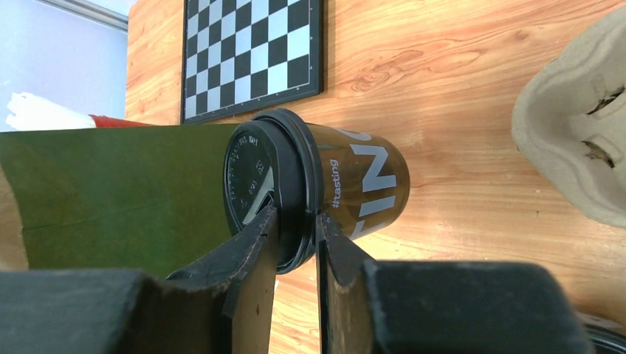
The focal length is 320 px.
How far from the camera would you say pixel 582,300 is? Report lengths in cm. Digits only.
22.1

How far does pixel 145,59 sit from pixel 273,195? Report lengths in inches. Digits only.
28.9

